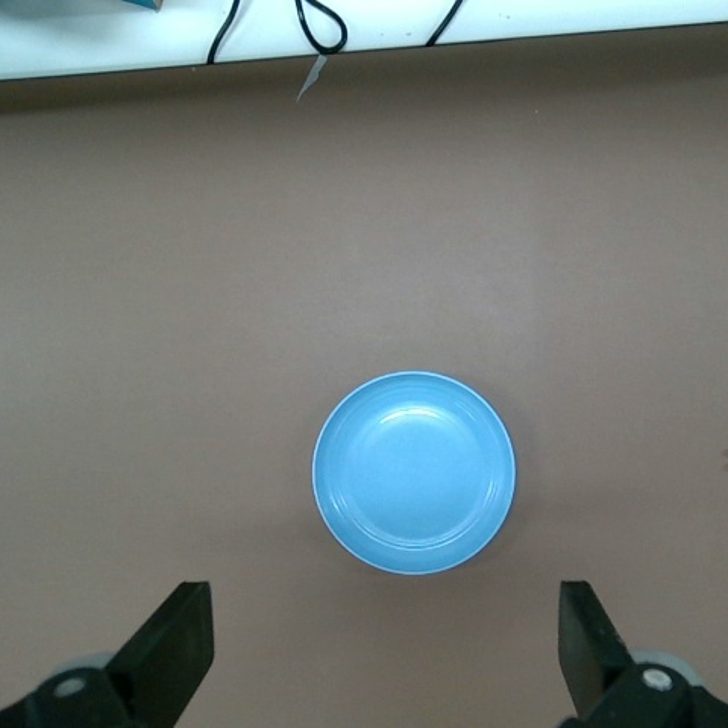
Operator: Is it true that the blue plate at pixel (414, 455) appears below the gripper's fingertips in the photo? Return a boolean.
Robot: false
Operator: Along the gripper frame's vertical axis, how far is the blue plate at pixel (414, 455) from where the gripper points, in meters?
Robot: down 0.060 m
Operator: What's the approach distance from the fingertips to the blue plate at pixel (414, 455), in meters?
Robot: 0.421 m
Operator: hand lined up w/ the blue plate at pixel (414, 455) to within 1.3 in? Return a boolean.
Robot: false
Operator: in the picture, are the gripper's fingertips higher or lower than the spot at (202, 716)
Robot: higher
